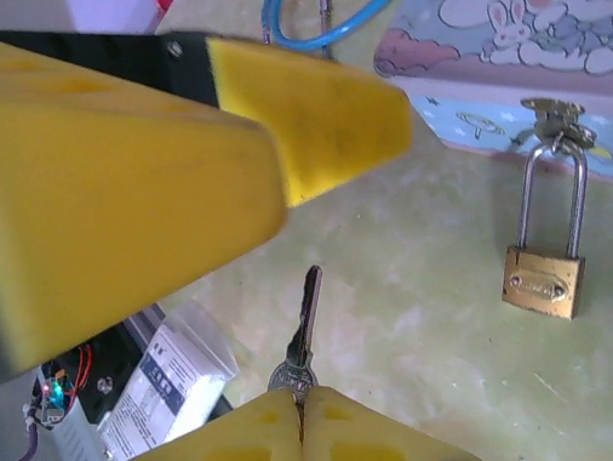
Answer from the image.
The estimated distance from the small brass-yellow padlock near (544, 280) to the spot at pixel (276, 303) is sixteen centimetres.
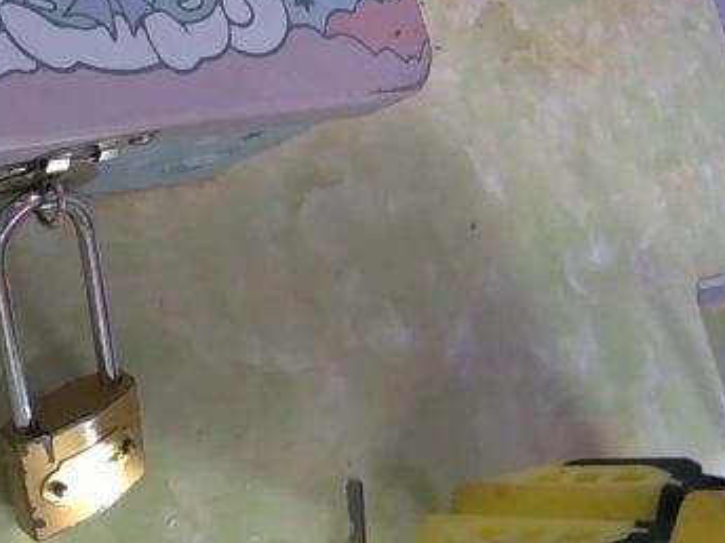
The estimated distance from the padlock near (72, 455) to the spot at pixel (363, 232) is thirteen centimetres.
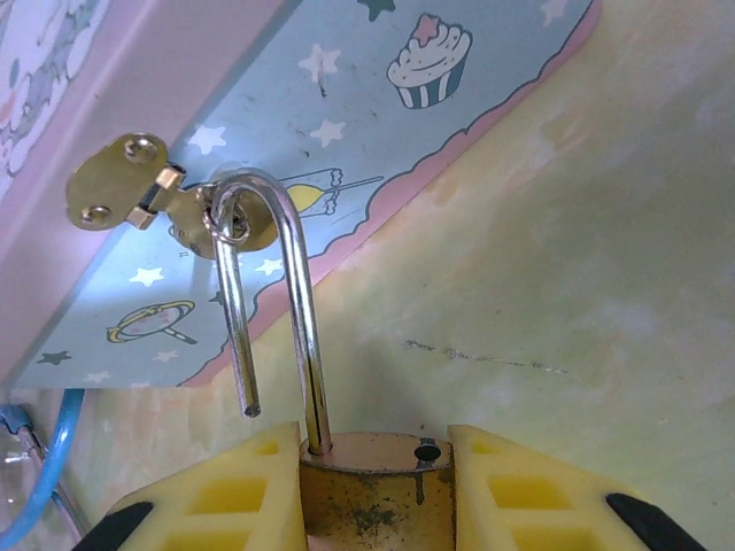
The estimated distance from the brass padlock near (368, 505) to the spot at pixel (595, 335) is five centimetres.
